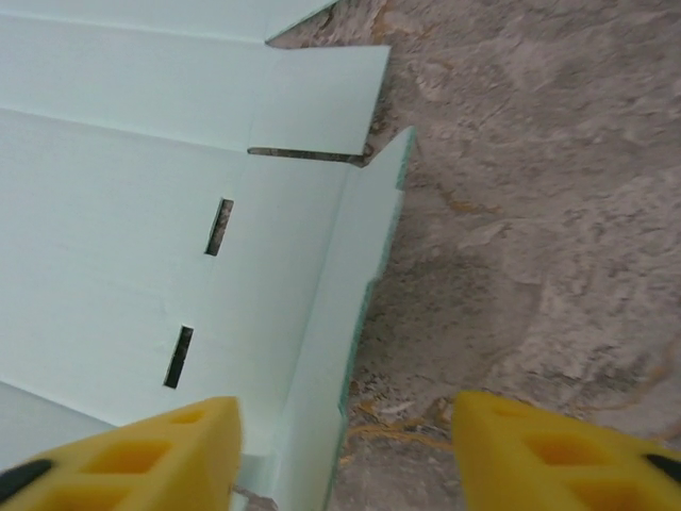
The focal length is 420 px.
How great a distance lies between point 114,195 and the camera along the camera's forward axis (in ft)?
0.52

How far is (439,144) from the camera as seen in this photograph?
0.13 metres

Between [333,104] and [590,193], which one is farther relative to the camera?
[333,104]

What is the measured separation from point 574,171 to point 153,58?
6.10 inches

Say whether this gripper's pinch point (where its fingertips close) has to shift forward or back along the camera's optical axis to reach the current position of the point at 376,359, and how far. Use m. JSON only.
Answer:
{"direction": "forward", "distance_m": 0.037}

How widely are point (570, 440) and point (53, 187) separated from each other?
0.19 metres

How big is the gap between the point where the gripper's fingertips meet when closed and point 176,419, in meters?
0.04

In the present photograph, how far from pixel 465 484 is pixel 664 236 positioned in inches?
3.49

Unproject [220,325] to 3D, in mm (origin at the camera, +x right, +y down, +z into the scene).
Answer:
(-42, 24, 143)

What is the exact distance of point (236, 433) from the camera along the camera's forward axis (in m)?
0.09

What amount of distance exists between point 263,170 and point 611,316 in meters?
0.12

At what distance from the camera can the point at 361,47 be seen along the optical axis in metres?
0.14

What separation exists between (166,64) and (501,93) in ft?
0.40

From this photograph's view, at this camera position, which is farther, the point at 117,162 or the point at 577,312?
the point at 117,162

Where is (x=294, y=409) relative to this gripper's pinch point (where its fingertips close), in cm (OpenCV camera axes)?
(-1.6, 1.2, 3.5)

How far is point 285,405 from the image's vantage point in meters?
0.14

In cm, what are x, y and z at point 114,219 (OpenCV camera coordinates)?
(-8.6, -1.4, 15.7)

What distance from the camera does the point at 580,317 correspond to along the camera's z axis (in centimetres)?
11.8

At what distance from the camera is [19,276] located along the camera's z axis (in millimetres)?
165

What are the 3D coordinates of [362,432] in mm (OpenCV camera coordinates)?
(6, 55, 129)

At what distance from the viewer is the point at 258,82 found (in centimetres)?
14.8

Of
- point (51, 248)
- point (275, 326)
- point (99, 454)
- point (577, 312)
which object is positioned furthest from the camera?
point (51, 248)

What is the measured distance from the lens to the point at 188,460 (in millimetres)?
65

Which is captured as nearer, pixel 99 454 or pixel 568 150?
pixel 99 454

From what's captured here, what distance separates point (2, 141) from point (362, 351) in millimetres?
173

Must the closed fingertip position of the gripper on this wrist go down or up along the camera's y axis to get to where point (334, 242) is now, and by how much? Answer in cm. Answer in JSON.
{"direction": "up", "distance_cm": 4.0}

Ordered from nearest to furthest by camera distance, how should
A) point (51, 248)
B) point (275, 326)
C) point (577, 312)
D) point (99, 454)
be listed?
point (99, 454) < point (577, 312) < point (275, 326) < point (51, 248)
